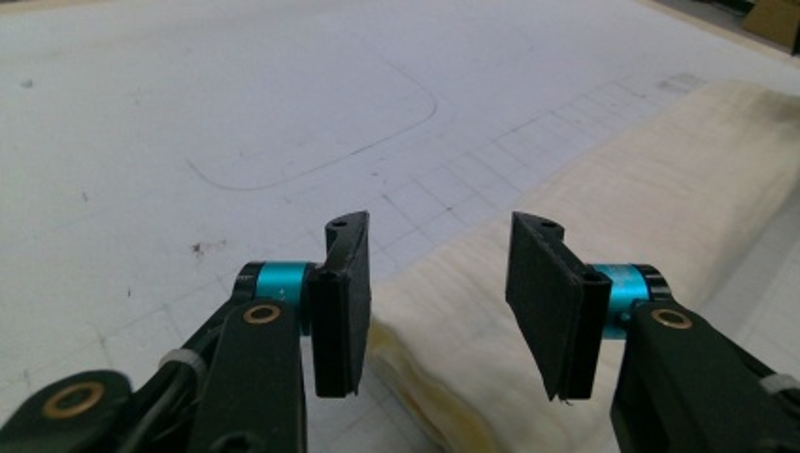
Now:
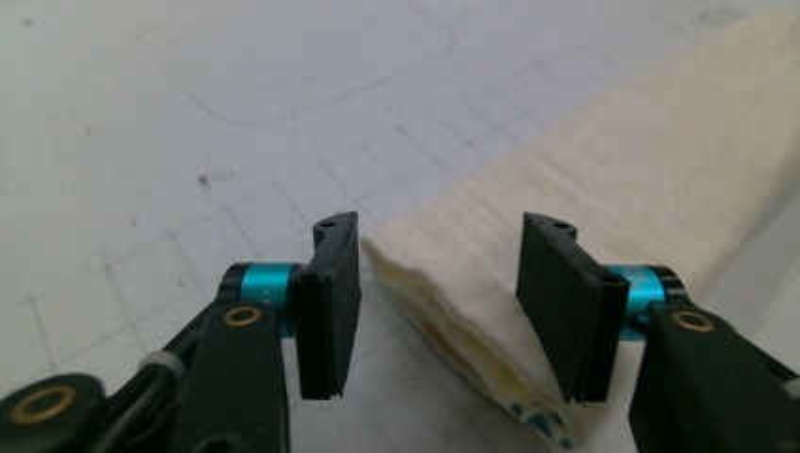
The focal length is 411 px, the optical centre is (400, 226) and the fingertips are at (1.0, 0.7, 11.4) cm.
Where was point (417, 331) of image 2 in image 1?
[399, 402]
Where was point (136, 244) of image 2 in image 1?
[131, 315]
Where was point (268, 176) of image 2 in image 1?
[260, 244]
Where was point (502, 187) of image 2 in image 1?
[475, 252]
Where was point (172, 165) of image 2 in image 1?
[167, 232]
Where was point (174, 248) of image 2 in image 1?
[168, 319]
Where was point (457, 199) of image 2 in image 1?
[436, 262]
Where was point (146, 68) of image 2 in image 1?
[142, 132]
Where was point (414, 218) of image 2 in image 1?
[395, 281]
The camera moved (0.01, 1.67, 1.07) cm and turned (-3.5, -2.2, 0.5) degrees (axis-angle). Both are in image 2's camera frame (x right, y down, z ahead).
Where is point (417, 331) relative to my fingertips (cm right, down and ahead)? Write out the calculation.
In image 1: (399, 402)
Lens distortion: small
With the camera's turn undone = (399, 402) rotated by (3.5, 2.2, -0.5) degrees = (416, 373)
Disparity in y = 373 − 331 = 42 px
Pixels from centre = 373 − 226 = 147 px
Depth = (focal length × move down − pixels from centre × move ahead) ÷ disparity = (411 × 1.67 − 147 × 1.07) ÷ 42 = (686.37 − 157.29) ÷ 42 = 529.08 ÷ 42 = 12.6 cm
Right of the camera = (x − centre x) × depth ÷ focal length = (417 − 400) × 12.6 ÷ 411 = 0.5 cm
Down from the camera = (y − centre y) × depth ÷ focal length = (331 − 226) × 12.6 ÷ 411 = 3.2 cm
From the fingertips = (right, down, depth) − fingertips = (0.5, 3.2, 12.6) − (1.0, 0.7, 11.4) = (-0.5, 2.5, 1.2) cm
Between the fingers? no
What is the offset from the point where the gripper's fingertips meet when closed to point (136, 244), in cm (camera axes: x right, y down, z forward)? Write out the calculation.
In image 1: (131, 315)
Lens distortion: small
With the camera's turn undone = (131, 315) rotated by (3.5, 2.2, -0.5) degrees = (156, 289)
Disparity in y = 289 − 244 = 45 px
Pixels from centre = 289 − 226 = 63 px
Depth = (focal length × move down − pixels from centre × move ahead) ÷ disparity = (411 × 1.67 − 63 × 1.07) ÷ 45 = (686.37 − 67.41) ÷ 45 = 618.96 ÷ 45 = 13.8 cm
Right of the camera = (x − centre x) × depth ÷ focal length = (136 − 400) × 13.8 ÷ 411 = -8.9 cm
Down from the camera = (y − centre y) × depth ÷ focal length = (244 − 226) × 13.8 ÷ 411 = 0.6 cm
From the fingertips = (right, down, depth) − fingertips = (-8.9, 0.6, 13.8) − (1.0, 0.7, 11.4) = (-9.9, -0.1, 2.4) cm
Between the fingers? no
